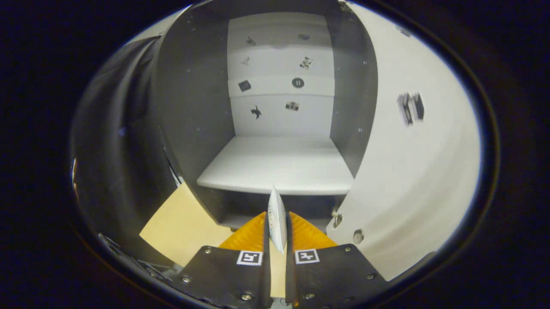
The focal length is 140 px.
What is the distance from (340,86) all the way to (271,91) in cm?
21.4

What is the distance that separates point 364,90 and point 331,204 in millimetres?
376

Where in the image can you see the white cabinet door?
(412, 171)

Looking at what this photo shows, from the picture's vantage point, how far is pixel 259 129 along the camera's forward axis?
0.484 m

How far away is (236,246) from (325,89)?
18.82 inches

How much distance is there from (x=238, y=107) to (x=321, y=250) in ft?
1.613

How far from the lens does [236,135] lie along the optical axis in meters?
0.504

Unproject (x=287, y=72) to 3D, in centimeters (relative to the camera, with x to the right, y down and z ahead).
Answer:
(2.7, -31.4, 36.0)

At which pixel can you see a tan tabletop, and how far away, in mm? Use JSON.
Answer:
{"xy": [180, 223], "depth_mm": 437}

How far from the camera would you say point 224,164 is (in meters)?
0.331

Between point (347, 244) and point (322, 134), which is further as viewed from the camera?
point (322, 134)

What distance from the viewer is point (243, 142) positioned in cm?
44.0

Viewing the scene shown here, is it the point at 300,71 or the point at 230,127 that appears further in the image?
the point at 230,127

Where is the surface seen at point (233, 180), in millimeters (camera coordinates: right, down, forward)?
(-93, 47, 279)

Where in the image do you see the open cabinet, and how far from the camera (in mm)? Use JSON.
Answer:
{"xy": [193, 107], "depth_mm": 247}

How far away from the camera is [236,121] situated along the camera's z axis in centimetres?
47.1

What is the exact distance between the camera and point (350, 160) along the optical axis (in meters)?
0.292

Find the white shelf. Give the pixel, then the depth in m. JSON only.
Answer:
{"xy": [279, 165], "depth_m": 0.325}

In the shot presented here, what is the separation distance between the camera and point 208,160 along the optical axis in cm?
32.7

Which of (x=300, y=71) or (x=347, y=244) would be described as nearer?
(x=347, y=244)

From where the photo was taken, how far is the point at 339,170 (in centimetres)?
30.0
